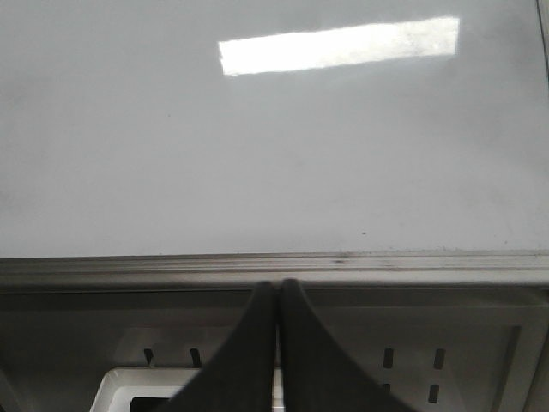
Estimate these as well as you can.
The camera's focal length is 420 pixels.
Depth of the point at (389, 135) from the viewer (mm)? 261 millimetres
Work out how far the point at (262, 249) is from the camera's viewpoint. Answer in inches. 10.1 inches
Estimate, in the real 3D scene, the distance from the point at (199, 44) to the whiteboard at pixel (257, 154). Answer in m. 0.088 metres
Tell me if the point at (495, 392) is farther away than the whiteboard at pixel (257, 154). yes
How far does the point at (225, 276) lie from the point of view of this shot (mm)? 253 millimetres
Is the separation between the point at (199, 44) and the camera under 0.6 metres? yes
